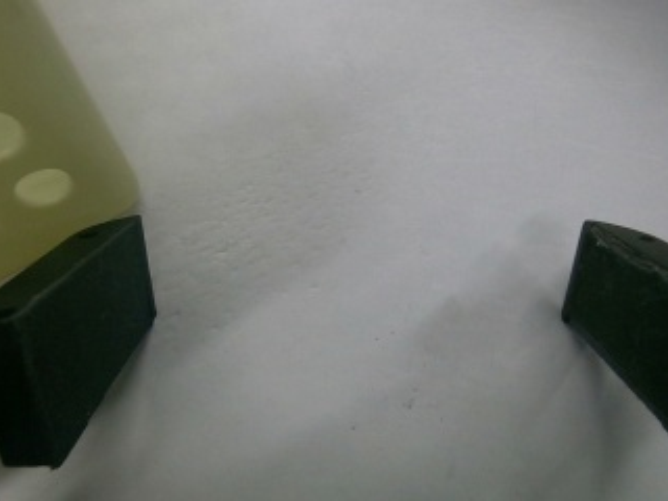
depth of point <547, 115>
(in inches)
4.8
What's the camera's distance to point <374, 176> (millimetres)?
112
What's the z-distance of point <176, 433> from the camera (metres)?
0.087
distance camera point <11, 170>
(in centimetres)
7.6
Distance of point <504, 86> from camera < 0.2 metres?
yep
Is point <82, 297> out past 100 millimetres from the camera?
nope
